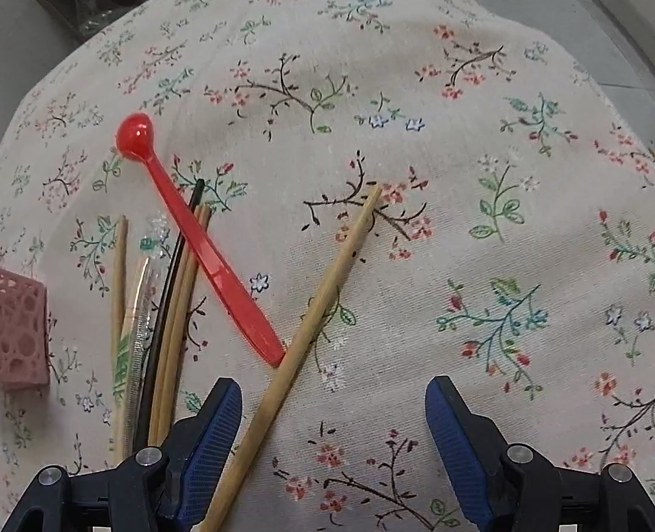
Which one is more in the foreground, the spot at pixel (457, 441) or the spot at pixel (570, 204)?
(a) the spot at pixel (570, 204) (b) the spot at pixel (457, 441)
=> (b)
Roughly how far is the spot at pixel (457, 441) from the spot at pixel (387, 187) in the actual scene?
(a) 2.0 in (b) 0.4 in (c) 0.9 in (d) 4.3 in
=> (d)
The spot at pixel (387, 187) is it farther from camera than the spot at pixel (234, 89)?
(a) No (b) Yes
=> (a)
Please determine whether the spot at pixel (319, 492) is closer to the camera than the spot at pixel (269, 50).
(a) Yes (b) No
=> (a)
